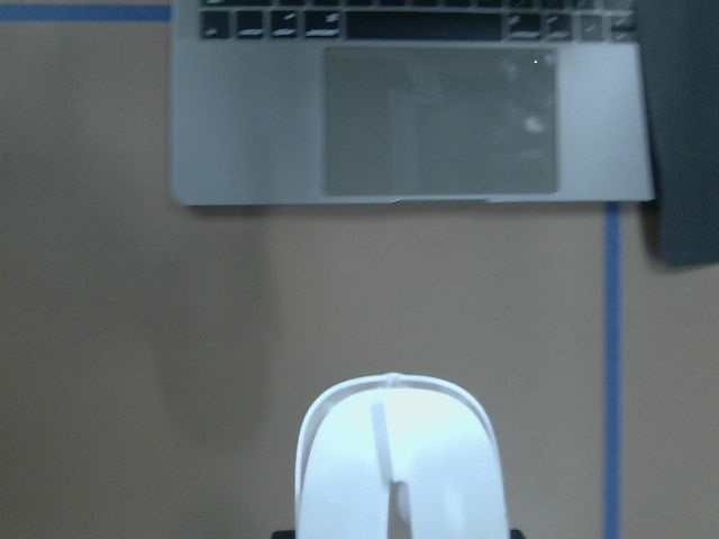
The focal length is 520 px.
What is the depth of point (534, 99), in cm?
30.6
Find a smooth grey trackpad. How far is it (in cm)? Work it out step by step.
Location: (422, 120)
Opposite edges: (326, 121), (554, 121)
Apparent size = 554 − 326 = 228 px
Physical size ≈ 13.4 cm
Distance = focal length × physical size / apparent size = 520 × 13.4 / 228 = 30.6 cm
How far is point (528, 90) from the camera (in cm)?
30.6
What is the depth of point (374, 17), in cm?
30.0
